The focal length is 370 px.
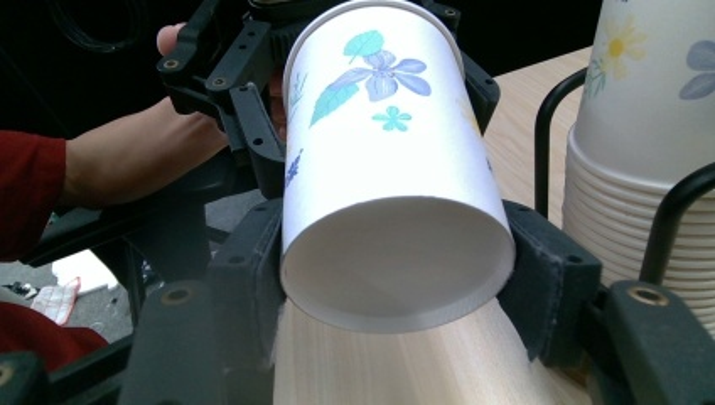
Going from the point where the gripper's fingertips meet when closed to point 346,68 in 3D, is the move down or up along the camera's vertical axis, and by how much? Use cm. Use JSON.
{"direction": "up", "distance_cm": 3.7}

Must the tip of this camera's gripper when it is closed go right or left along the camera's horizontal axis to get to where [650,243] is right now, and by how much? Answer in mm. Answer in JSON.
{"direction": "right", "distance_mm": 86}

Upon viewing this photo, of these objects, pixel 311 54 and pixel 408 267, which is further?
pixel 311 54

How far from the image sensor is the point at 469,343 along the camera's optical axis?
0.213 meters

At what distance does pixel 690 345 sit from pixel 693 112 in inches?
3.60

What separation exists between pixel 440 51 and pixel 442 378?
6.93 inches

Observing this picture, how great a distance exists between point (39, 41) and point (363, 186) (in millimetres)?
1104

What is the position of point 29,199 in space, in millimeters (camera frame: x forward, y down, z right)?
(331, -2, -298)

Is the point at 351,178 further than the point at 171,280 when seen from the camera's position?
No

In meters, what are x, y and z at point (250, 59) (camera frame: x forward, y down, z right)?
(0.139, -0.054, -0.040)

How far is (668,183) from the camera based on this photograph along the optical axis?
0.121 metres

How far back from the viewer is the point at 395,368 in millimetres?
213

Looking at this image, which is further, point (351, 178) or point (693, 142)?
point (693, 142)

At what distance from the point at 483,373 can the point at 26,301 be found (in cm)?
188.2

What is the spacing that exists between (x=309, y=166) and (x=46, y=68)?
43.24 inches

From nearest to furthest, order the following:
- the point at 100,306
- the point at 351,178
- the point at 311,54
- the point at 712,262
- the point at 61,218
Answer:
the point at 351,178, the point at 311,54, the point at 712,262, the point at 61,218, the point at 100,306

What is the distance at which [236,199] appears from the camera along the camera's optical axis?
1.644 m

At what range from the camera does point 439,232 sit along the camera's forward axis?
65 millimetres

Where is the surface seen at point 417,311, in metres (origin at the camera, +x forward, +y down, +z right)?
(0.083, 0.025, 0.014)

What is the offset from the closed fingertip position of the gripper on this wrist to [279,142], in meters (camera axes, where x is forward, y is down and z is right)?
(0.001, -0.025, -0.033)

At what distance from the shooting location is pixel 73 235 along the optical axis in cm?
39.6

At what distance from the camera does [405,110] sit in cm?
7.1

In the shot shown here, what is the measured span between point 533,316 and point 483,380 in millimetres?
145

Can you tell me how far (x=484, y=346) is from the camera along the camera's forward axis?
0.684 feet

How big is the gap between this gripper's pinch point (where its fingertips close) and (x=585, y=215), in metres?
0.095

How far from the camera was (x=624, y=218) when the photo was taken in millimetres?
135

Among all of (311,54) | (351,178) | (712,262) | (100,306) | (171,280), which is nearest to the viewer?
(351,178)
